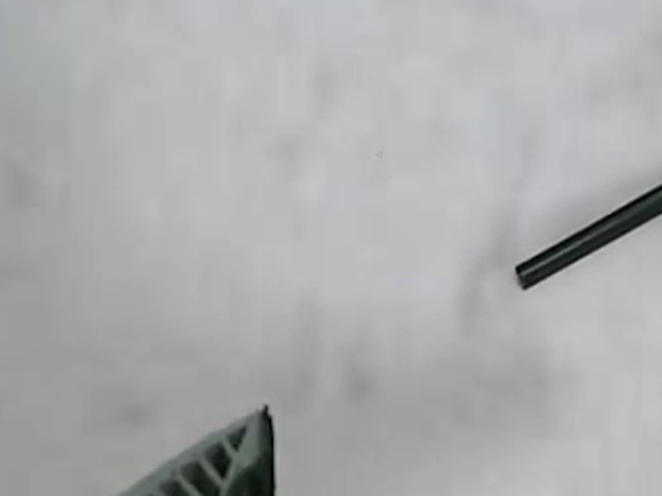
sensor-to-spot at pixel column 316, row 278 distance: 150 millimetres
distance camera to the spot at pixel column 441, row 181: 149 millimetres
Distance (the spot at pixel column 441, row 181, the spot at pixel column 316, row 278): 26 millimetres
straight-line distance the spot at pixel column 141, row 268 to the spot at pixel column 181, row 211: 12 millimetres
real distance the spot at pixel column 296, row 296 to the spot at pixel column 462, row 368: 30 millimetres
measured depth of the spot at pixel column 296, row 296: 150 millimetres
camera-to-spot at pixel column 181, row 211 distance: 155 millimetres
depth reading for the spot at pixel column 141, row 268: 154 millimetres
